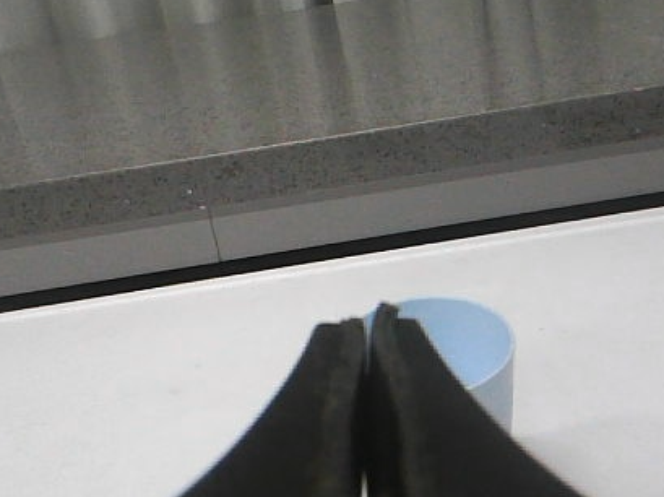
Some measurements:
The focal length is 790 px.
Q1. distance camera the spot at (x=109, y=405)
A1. approximately 47.7 cm

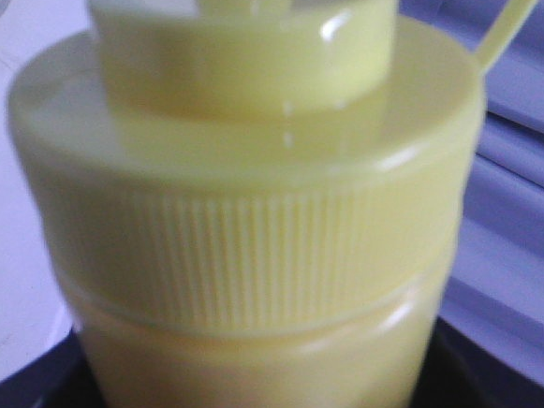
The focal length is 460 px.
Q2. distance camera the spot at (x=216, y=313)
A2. approximately 3.8 cm

